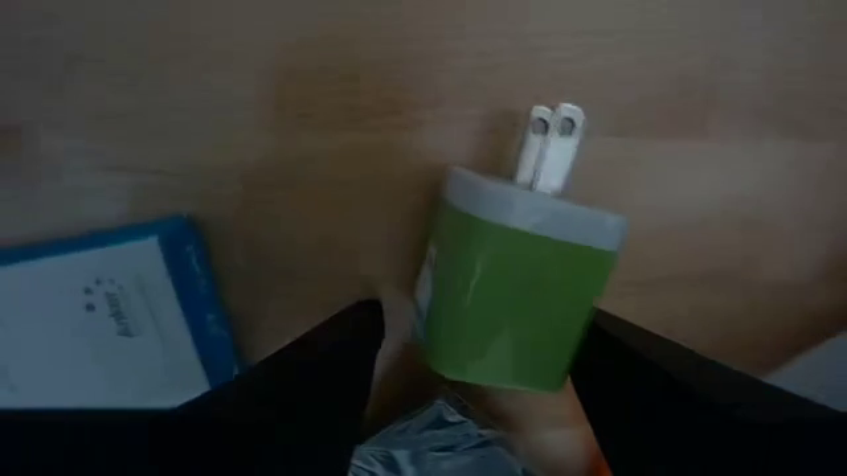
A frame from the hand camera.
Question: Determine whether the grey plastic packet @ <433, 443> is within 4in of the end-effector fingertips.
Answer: yes

